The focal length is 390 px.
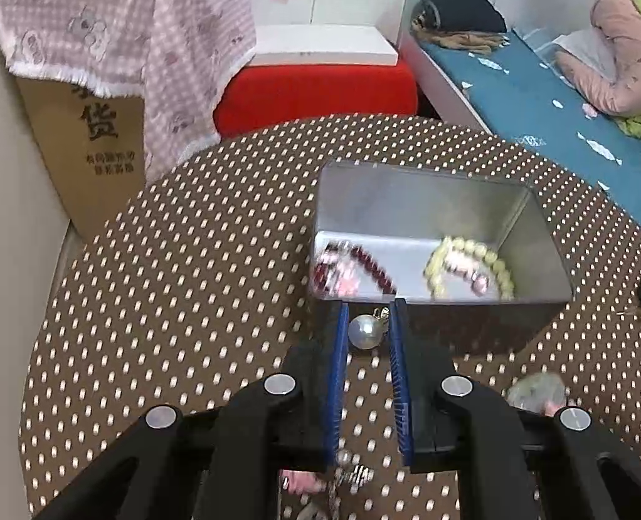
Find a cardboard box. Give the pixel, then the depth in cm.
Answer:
(87, 145), 85.9 cm

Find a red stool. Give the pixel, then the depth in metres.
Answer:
(319, 89), 1.249 metres

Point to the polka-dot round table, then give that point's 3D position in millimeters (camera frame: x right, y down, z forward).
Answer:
(181, 295), at (-94, 25, 249)

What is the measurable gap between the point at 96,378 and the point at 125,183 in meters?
0.910

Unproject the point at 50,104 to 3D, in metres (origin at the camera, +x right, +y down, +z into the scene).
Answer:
(-0.690, -0.352, 0.736)

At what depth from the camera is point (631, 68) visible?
913 millimetres

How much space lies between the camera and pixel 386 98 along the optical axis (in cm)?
132.7

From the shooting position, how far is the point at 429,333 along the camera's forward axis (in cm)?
20.4

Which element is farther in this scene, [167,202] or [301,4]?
[301,4]

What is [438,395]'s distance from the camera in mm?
73

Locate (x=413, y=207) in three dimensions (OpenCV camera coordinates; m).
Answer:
(0.063, -0.036, 0.258)

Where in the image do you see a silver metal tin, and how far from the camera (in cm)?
(495, 327), 19.9 cm

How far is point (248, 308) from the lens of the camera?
0.247 metres

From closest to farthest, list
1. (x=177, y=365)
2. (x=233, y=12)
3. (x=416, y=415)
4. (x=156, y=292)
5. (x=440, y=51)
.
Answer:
(x=416, y=415)
(x=177, y=365)
(x=156, y=292)
(x=233, y=12)
(x=440, y=51)

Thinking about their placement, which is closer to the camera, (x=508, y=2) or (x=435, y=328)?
(x=435, y=328)

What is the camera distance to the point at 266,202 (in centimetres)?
30.5

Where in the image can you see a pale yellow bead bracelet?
(485,261)

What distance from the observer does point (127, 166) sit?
92.7 cm

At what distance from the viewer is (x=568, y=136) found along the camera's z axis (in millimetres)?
952

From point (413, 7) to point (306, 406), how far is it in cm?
166.0

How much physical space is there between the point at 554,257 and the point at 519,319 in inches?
1.88

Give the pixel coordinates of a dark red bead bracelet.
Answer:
(362, 261)

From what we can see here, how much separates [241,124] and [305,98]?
242 millimetres
